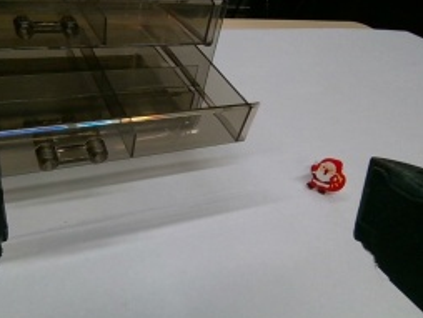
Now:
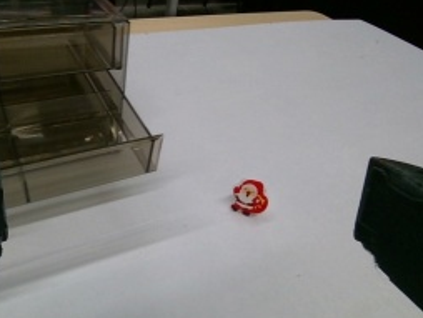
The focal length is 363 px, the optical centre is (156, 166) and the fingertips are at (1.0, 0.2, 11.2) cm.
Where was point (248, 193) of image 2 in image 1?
[326, 171]
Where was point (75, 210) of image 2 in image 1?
[160, 176]
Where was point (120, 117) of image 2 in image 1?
[203, 90]
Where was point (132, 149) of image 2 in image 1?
[222, 116]
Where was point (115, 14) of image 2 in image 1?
out of view
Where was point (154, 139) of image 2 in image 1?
[251, 106]
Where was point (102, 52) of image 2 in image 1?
[197, 27]
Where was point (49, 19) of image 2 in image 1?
out of view
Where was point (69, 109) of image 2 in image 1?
[154, 81]
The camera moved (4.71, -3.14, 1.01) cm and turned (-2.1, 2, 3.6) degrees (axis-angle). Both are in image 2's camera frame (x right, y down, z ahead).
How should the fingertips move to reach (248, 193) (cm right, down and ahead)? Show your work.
Same point in image 1: (326, 171)
Lens distortion: small
With the camera's turn undone = (326, 171) rotated by (2.1, -2, -3.6) degrees = (310, 148)
Shift in x = 310 - 248 = 62 px
Pixels from centre = 310 - 156 = 154 px
Depth = (focal length × move right - pixels from centre × move ahead) / shift = (363 × 4.71 - 154 × 1.01) / 62 = (1709.73 - 155.54) / 62 = 1554.19 / 62 = 25.1 cm
Right of the camera = (x - centre x) × depth / focal length = (248 - 156) × 25.1 / 363 = 6.4 cm
Down from the camera = (y - centre y) × depth / focal length = (193 - 166) × 25.1 / 363 = 1.9 cm
From the fingertips = (right, down, depth) - fingertips = (6.4, 1.9, 25.1) - (1.0, 0.2, 11.2) = (5.4, 1.7, 13.9) cm
If I closed now, would that point be between the fingertips? no
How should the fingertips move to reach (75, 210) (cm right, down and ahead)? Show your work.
Same point in image 1: (160, 176)
Lens distortion: small
With the camera's turn undone = (160, 176) rotated by (2.1, -2, -3.6) degrees = (148, 163)
Shift in x = 148 - 75 = 73 px
Pixels from centre = 148 - 156 = -8 px
Depth = (focal length × move right - pixels from centre × move ahead) / shift = (363 × 4.71 - (-8) × 1.01) / 73 = (1709.73 - (-8.08)) / 73 = 1717.81 / 73 = 23.5 cm
Right of the camera = (x - centre x) × depth / focal length = (75 - 156) × 23.5 / 363 = -5.2 cm
Down from the camera = (y - centre y) × depth / focal length = (210 - 166) × 23.5 / 363 = 2.8 cm
From the fingertips = (right, down, depth) - fingertips = (-5.2, 2.8, 23.5) - (1.0, 0.2, 11.2) = (-6.2, 2.6, 12.3) cm
If I closed now, would that point be between the fingertips? no
